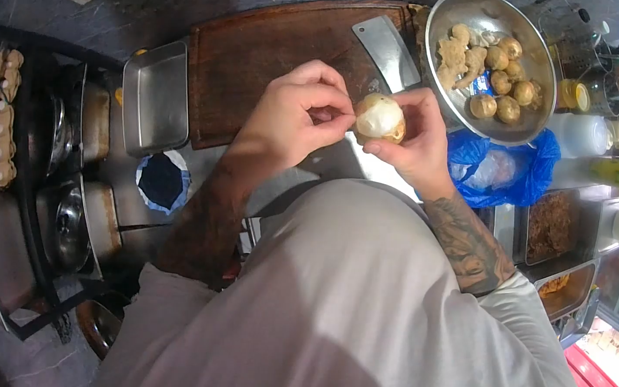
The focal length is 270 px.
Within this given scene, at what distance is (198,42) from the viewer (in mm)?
498

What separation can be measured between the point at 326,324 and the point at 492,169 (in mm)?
505

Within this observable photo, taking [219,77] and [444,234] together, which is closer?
[444,234]

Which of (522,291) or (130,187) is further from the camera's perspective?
(130,187)

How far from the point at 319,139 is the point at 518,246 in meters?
0.685

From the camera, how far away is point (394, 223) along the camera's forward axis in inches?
12.38

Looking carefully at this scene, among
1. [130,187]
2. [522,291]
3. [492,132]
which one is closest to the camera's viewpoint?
[522,291]

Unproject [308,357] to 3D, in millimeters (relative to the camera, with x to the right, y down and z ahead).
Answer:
(-3, 122, 172)

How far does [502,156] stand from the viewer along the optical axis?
493mm

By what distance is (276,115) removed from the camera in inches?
8.95

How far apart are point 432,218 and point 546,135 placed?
0.372 m

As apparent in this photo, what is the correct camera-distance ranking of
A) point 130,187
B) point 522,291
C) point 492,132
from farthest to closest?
point 130,187 → point 492,132 → point 522,291

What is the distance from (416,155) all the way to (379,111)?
0.063 m

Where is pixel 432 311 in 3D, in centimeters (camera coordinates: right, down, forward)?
(11.5, 11.2, 21.6)

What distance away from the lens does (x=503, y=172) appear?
0.487 m

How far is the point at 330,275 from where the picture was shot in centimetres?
24.3

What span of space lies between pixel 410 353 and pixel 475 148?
37.0cm

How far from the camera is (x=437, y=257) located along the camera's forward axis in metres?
0.293

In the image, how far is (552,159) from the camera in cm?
39.0

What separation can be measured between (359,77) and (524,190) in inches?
17.25

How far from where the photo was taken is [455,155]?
0.423 metres

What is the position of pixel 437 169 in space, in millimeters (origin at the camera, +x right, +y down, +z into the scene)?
(144, -28, 276)

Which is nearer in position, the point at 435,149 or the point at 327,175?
the point at 435,149
